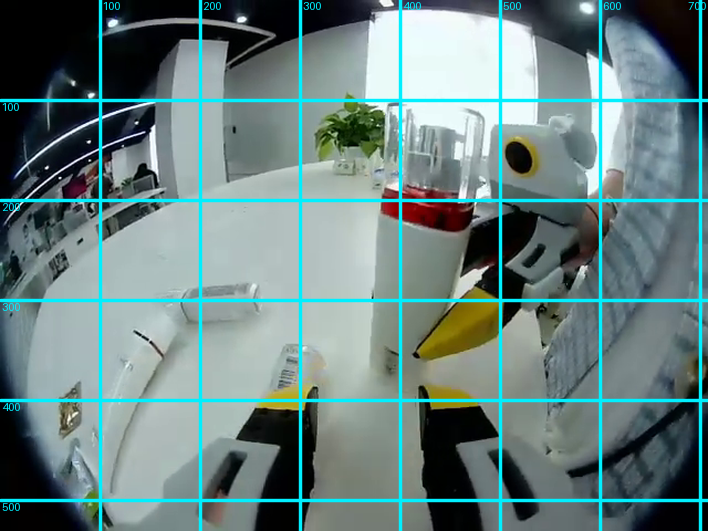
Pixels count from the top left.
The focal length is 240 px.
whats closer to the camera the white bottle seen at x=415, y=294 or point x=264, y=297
The white bottle seen at x=415, y=294 sits closer.

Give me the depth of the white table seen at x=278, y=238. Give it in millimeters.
The white table seen at x=278, y=238 sits about 355 millimeters away.

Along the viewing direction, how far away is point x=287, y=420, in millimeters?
Somewhere near 73 millimeters.

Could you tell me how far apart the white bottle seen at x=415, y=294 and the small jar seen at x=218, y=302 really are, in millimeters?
I'd say 181 millimeters.

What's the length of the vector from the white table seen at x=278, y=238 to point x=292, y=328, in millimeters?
Estimated: 209 millimeters.

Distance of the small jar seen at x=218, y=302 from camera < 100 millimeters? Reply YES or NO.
NO

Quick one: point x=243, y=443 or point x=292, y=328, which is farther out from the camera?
The farther one is point x=292, y=328.

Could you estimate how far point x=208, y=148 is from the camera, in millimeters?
Around 1903 millimeters.

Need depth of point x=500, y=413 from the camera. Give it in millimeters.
Point x=500, y=413 sits about 126 millimeters away.

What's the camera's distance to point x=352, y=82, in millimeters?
It's about 1777 millimeters away.

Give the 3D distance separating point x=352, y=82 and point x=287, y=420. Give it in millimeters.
The distance is about 2697 millimeters.

